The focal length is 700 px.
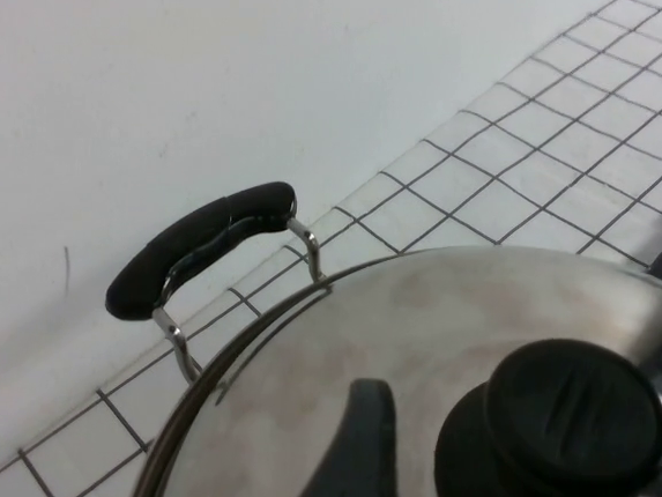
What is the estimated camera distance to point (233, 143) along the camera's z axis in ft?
1.336

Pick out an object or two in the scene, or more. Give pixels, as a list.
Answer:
- knob [574, 410]
- lid [424, 319]

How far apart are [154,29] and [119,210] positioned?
3.74 inches

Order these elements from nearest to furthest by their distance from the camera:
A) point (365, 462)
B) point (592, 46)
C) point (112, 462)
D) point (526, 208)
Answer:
point (365, 462), point (112, 462), point (526, 208), point (592, 46)

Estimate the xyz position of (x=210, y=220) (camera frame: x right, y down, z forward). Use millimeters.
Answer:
(-54, -13, 311)

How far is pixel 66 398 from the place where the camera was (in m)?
0.405

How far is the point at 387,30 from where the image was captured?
1.500ft

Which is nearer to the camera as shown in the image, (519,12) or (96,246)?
(96,246)

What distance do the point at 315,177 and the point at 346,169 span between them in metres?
0.032

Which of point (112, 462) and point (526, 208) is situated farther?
point (526, 208)

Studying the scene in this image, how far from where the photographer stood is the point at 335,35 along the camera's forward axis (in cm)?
42.3

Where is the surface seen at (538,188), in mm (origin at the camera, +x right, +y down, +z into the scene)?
(156, -45, 526)

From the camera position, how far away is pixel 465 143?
567mm

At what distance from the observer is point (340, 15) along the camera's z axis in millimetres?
417

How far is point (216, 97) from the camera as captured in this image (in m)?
0.378

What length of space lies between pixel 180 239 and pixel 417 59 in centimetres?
27.1

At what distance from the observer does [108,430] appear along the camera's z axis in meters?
0.407

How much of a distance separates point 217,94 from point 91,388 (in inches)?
7.53
